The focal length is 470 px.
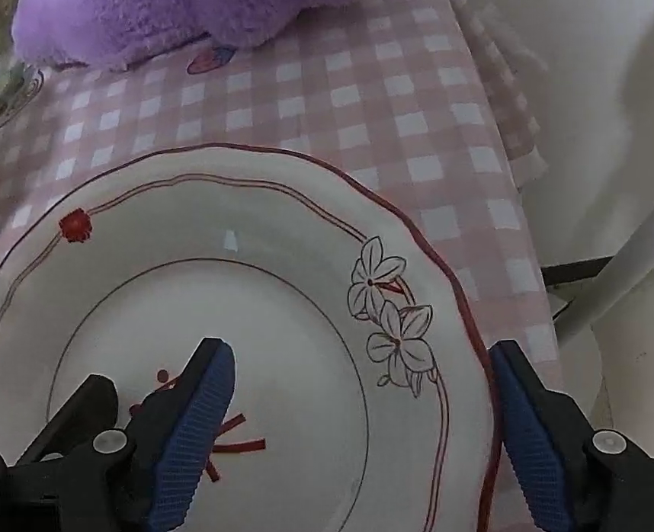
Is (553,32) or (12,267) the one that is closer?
(12,267)

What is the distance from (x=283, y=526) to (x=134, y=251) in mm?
104

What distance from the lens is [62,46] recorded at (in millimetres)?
217

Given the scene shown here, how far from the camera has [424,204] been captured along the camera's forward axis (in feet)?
0.540

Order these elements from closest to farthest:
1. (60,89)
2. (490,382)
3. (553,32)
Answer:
(490,382), (60,89), (553,32)

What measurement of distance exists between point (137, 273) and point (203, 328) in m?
0.032

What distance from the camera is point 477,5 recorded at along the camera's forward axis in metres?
0.312

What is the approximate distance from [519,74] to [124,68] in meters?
0.330

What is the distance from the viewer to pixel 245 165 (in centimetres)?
14.7

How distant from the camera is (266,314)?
152 millimetres

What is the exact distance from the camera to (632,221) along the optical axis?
623 mm

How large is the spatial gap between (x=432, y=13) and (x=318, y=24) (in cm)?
6.0

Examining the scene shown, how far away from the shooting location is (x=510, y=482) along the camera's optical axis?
12.0 centimetres

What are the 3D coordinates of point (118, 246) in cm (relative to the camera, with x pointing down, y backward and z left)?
(-0.6, -15.6, 7.4)

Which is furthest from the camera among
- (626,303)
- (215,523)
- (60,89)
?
(626,303)

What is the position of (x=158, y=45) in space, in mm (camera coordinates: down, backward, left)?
(-117, -223, 93)

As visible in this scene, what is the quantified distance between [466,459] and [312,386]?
5.6cm

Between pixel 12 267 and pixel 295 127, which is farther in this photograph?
pixel 295 127

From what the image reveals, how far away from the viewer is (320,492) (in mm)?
129

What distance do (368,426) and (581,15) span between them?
373 mm

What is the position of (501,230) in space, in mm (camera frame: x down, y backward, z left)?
(-12, -155, -60)

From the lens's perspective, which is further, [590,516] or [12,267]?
[12,267]

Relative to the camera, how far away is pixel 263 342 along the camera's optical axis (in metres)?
0.149
